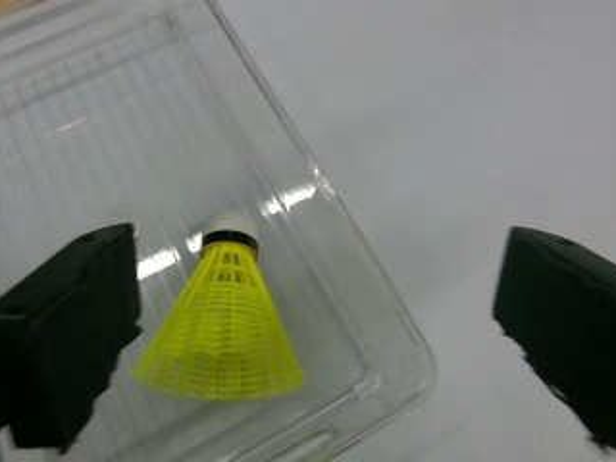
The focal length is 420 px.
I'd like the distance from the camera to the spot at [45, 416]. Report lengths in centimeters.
Depth: 6.2 cm.
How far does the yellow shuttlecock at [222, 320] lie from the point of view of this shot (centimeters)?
16.7 cm.
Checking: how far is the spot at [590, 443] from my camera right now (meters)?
Its depth is about 0.194 m.
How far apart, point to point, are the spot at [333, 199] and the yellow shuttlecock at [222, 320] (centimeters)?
It comes to 9.1 cm.
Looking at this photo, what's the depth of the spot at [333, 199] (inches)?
8.8 in, roughly.
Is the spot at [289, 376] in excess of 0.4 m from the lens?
No
